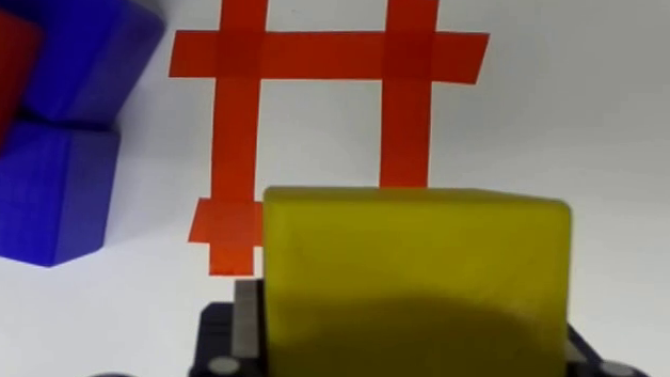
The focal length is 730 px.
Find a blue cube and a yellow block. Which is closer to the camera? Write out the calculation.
Blue cube: at (24, 204), depth ≈ 25.7 cm
Yellow block: at (412, 273), depth ≈ 12.7 cm
Comparison: 12.7 < 25.7
Closer: yellow block
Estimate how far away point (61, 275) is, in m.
0.313
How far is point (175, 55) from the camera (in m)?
0.291
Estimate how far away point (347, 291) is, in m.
0.128
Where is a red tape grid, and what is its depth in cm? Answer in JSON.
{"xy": [241, 55], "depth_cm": 28.6}
